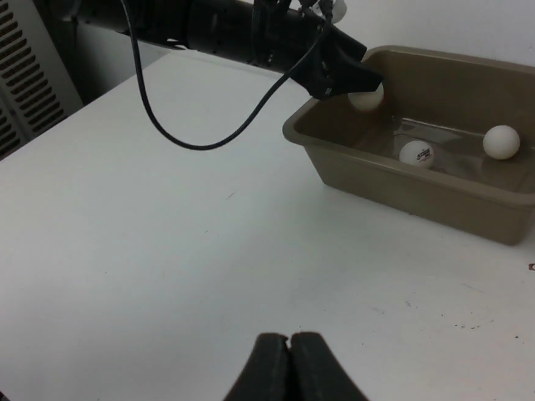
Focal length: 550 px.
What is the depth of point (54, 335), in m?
0.604
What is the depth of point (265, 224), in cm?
67.0
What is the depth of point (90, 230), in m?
0.726
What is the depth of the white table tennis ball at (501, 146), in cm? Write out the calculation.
True size ≈ 3.9 cm
Opposite edges: (501, 126), (501, 159)
Size in pixels = 159 − 126 = 33 px
Distance from the camera = focal length × true size / size in pixels = 550 × 3.9 / 33 = 65.0 cm
